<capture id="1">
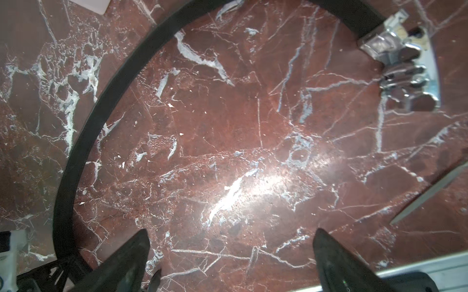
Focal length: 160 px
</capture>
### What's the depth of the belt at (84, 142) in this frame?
27 cm.

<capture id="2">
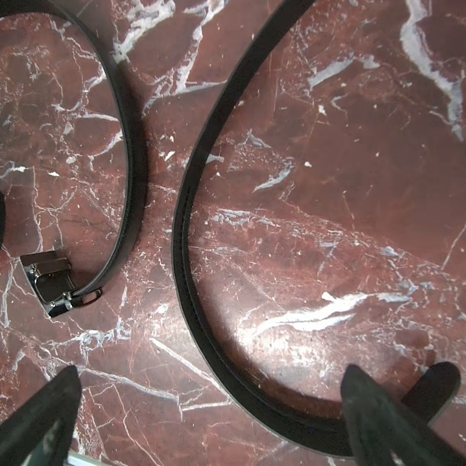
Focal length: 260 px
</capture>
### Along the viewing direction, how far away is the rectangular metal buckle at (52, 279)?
27 cm.

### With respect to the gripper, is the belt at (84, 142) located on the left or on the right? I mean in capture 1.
Left.

